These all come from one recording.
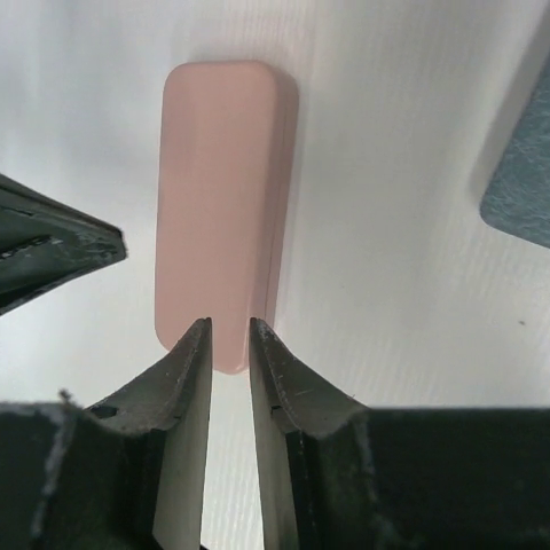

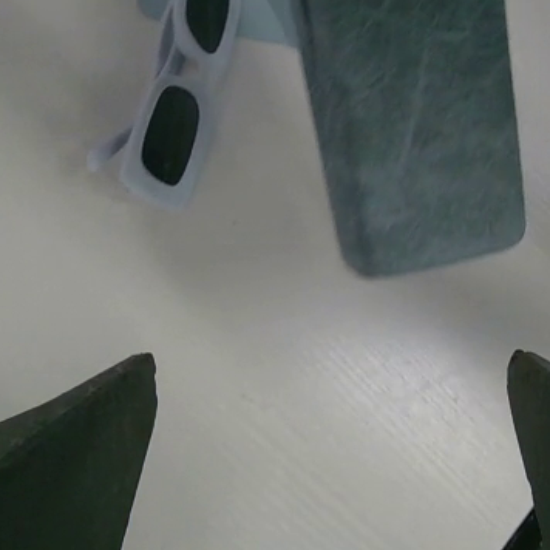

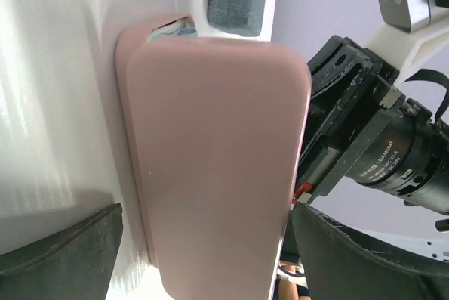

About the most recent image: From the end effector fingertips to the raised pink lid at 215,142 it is 4 cm.
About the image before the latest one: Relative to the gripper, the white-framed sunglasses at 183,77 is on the left.
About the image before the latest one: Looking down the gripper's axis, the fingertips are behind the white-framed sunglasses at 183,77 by 20 cm.
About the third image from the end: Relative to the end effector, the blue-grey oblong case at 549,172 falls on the right.
